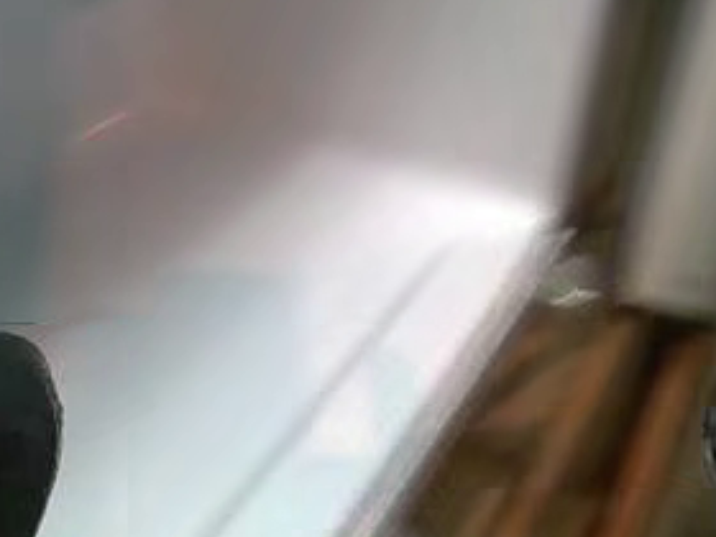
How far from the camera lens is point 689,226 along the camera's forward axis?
407 mm

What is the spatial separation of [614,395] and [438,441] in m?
0.117

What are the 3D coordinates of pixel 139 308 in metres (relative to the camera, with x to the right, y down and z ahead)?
(-0.076, 0.014, 0.355)

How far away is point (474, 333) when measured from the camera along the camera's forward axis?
36.4cm

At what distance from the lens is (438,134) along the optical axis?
42.8 cm

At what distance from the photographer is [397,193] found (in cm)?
43.3

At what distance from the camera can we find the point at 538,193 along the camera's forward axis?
0.423m

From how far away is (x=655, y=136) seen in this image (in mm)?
403

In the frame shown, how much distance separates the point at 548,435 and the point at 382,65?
161 millimetres

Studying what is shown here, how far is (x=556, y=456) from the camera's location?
38.2 centimetres

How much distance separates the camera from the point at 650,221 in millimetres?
414

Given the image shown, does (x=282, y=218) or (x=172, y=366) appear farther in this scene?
(x=282, y=218)

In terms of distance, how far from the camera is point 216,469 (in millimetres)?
294

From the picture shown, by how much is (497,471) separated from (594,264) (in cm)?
11.1

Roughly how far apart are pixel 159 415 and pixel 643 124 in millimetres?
220

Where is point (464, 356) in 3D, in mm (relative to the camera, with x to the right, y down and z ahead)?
(35, 30, 352)

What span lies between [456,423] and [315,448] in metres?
0.057

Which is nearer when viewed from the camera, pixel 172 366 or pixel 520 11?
pixel 172 366

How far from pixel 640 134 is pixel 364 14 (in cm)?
11.8

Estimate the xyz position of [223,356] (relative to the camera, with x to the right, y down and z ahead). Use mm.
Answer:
(-44, 29, 337)
